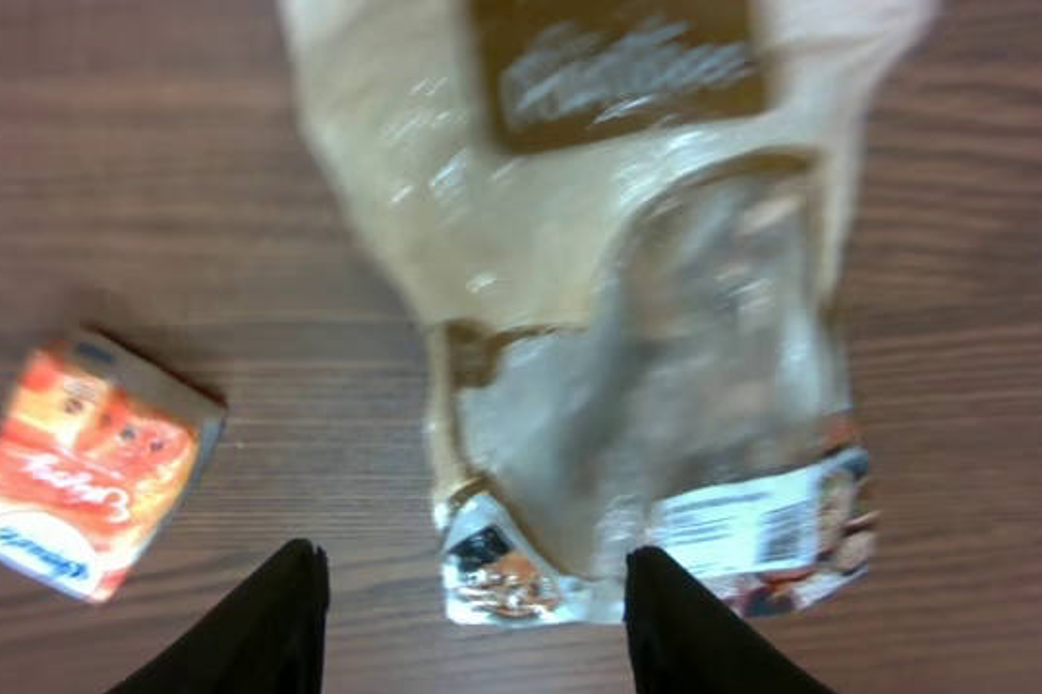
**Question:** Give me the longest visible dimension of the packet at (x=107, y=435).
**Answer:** Maybe 3.0 in.

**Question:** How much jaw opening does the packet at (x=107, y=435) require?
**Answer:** Just about 2.0 in.

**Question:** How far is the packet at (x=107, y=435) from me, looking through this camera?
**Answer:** Estimated at 7.0 in.

